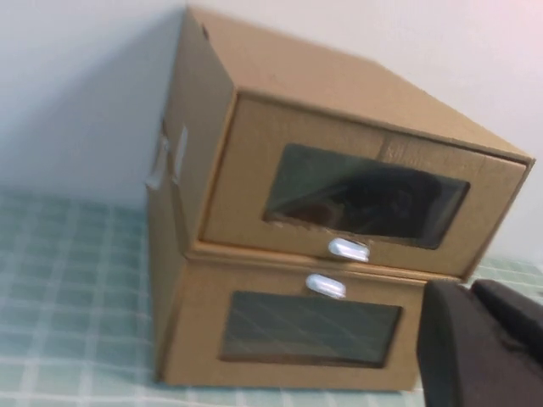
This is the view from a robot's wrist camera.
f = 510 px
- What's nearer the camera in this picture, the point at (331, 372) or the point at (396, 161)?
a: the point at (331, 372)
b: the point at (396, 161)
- b
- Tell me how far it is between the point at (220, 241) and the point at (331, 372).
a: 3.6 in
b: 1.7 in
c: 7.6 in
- c
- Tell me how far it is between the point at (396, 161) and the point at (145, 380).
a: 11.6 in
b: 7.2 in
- a
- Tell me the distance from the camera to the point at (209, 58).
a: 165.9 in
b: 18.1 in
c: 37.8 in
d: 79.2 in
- b
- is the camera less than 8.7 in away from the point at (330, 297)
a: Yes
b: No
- b
